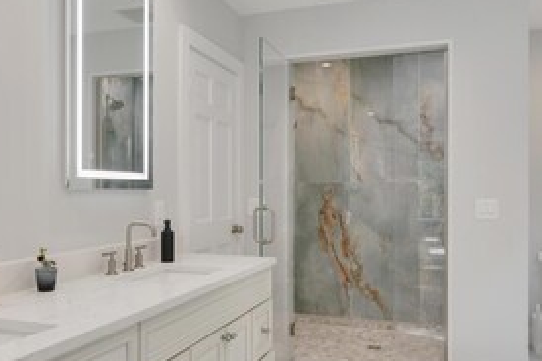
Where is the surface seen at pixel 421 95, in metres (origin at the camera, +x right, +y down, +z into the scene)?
(1.23, -0.70, 4.49)

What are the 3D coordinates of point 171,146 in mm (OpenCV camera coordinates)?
(-528, -177, 2790)

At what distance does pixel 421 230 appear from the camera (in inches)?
180

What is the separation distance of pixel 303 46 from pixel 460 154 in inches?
51.4

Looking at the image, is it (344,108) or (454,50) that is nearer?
(454,50)

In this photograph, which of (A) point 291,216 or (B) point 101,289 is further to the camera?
(A) point 291,216

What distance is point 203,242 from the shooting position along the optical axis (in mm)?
3068

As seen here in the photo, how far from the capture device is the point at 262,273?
2534 millimetres

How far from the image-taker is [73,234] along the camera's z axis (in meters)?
2.06

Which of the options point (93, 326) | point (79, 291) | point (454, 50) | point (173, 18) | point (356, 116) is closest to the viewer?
point (93, 326)

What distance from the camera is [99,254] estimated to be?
7.12 ft

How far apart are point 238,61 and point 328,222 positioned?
5.86ft

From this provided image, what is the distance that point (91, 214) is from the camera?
85.1 inches

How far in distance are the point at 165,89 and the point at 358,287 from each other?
9.22 feet

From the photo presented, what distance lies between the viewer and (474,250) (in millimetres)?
3378

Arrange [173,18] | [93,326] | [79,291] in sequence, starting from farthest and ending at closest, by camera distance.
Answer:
1. [173,18]
2. [79,291]
3. [93,326]

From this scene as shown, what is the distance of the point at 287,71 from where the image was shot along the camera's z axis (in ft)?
13.0

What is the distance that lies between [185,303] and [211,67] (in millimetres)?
1921

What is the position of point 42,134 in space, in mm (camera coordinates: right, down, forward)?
(-836, -165, 1914)

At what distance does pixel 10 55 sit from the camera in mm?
1789

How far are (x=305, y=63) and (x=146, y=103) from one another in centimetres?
193

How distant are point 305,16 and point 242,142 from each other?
3.24ft
